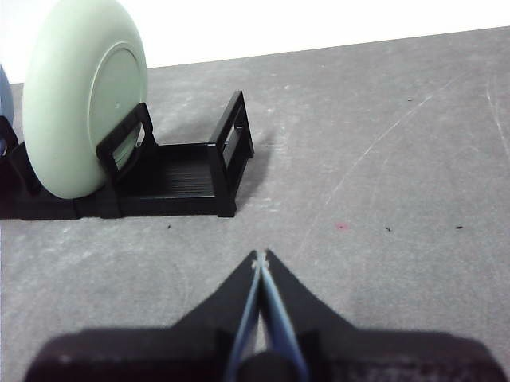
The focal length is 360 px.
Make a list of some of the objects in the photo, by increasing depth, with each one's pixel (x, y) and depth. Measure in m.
light green plate: [87, 72], 0.286 m
black dish rack: [204, 178], 0.393 m
blue plate: [6, 105], 0.454 m

